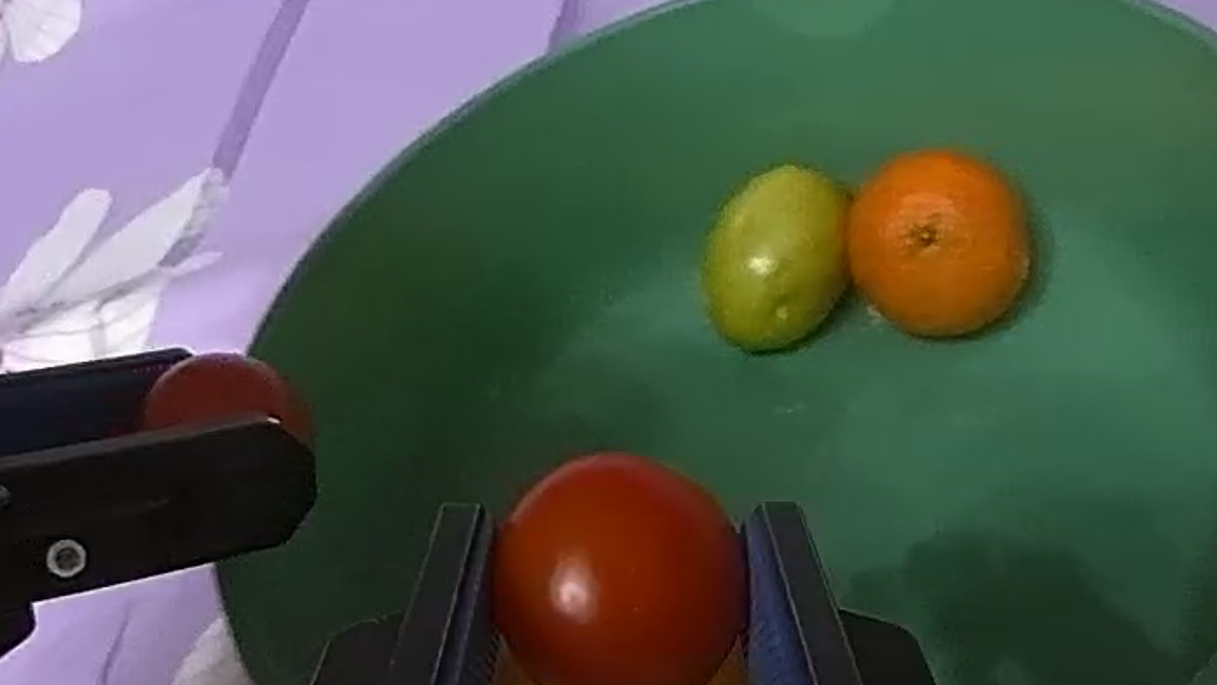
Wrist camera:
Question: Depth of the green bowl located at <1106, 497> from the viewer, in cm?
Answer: 20.1 centimeters

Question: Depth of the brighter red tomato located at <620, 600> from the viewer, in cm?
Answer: 10.4 centimeters

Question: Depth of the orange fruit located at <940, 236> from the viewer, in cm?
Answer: 23.0 centimeters

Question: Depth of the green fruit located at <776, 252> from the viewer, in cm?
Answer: 25.2 centimeters

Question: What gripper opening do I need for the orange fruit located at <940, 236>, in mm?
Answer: 42 millimeters

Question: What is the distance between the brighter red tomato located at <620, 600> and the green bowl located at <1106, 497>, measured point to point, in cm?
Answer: 14.0 centimeters

